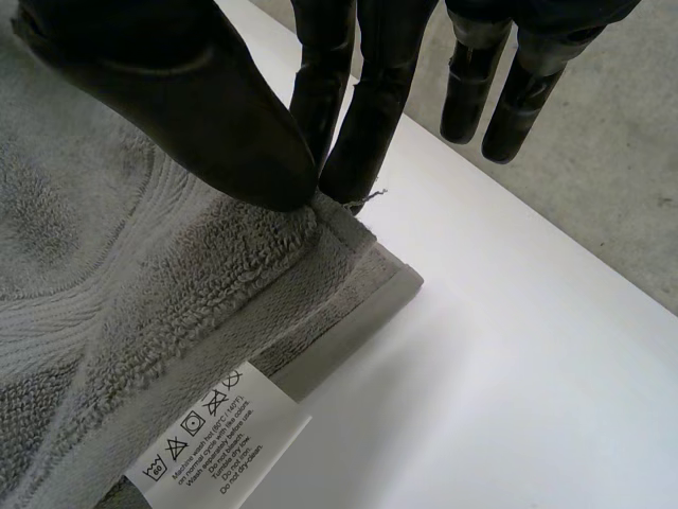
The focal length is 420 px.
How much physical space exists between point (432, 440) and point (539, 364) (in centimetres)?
14.9

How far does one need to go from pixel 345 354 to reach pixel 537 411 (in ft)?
0.589

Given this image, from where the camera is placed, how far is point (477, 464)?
32.4 centimetres

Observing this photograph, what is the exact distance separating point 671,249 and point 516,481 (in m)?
0.405

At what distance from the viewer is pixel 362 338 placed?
0.364 m

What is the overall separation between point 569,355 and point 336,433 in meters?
0.264

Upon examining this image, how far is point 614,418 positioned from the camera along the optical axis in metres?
0.383

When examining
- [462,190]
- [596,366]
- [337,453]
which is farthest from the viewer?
[462,190]

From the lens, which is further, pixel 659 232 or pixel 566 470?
pixel 659 232

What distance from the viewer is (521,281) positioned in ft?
1.577

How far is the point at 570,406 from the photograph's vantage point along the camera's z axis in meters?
0.379

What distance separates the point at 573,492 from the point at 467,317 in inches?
6.38

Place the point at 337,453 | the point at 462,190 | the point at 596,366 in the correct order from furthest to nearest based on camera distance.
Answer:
the point at 462,190
the point at 596,366
the point at 337,453

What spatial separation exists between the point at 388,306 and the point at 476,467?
148mm

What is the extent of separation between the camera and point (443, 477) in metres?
0.311

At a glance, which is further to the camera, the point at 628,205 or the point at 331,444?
the point at 628,205

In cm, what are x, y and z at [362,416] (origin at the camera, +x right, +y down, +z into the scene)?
(2.1, 12.7, 32.1)

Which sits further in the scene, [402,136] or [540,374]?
[402,136]

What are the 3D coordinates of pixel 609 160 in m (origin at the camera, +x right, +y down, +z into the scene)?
(0.366, -0.121, 0.552)

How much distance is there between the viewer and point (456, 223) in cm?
51.7

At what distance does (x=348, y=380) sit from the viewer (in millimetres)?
337

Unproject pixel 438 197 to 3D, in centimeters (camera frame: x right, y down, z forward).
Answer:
(13.4, -6.9, 54.5)

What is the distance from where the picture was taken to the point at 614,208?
56.2 centimetres
